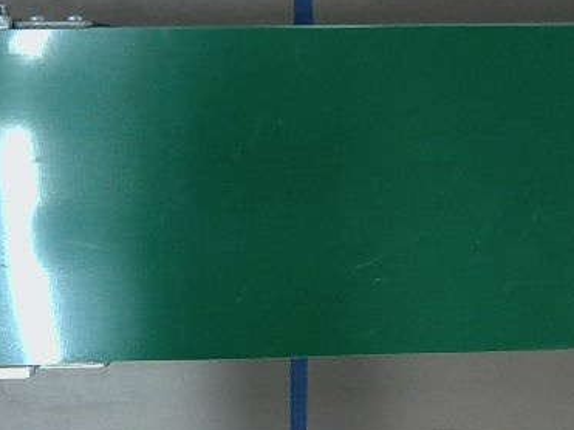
Q: Taking depth into account, what's the distance between point (175, 149) and the green conveyor belt at (314, 191)? Report lengths in millimeters.
A: 65
Q: For this image, is the green conveyor belt at (314, 191) less than 500 mm away from the camera? Return a boolean.
A: True
Q: Quick one: depth of point (378, 161)? Report lengths in millimeters.
A: 324
